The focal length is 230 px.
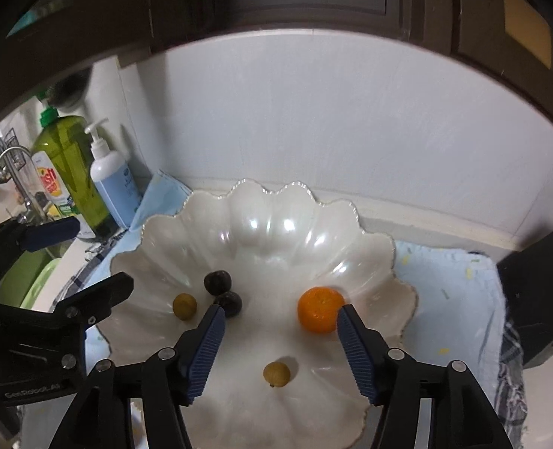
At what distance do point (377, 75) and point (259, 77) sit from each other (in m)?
0.11

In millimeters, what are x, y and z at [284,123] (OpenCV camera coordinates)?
(9, -108, 231)

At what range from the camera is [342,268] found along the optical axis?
0.748 ft

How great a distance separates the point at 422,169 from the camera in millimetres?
218

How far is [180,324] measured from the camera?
206 mm

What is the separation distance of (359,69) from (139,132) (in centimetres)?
29.4

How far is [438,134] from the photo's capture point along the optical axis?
0.18 m

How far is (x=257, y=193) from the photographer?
0.903 feet

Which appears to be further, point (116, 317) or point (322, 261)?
point (322, 261)

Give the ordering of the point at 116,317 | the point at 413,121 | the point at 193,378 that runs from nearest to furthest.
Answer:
the point at 193,378
the point at 116,317
the point at 413,121

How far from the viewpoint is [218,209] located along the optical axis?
10.75 inches

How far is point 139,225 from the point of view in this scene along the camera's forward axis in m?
0.32

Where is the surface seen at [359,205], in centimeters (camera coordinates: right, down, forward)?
(10.1, -2.4, 27.1)

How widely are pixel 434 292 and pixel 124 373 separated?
0.947 feet

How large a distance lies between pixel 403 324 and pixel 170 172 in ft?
1.14

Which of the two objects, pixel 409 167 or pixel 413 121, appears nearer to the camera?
pixel 413 121

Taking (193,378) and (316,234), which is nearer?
(193,378)

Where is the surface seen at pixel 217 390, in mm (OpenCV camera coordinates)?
(-52, 143, 158)

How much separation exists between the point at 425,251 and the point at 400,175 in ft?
0.36

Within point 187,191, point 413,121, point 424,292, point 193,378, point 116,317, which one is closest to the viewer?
point 193,378

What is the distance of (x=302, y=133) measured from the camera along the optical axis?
0.23 m

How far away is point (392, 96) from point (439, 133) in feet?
0.21

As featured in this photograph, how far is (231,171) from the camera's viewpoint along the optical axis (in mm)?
292
